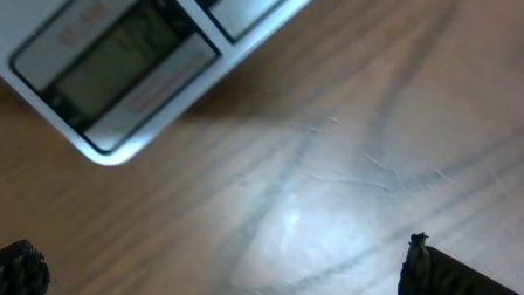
Operator: Would the gripper have to move left or right to meet the display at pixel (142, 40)? Tell me briefly.
Robot: Looks like left.
Operator: How far from the camera would you say the display is? Measure in inches. Answer in a sentence.
Robot: It's roughly 6.0 inches from the lens.
Operator: At what distance from the camera does the scale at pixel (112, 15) appear? Measure in inches. Answer in a sentence.
Robot: Its depth is about 5.9 inches.
Operator: which direction should the robot hand go, and how much, to face the scale straight on
Measure in inches. Tell me briefly.
Robot: About 1.7 inches left and 1.9 inches up.
Operator: For the hand to aim right at the display, up or down according to its camera? Tell me briefly.
Robot: In the picture, up.
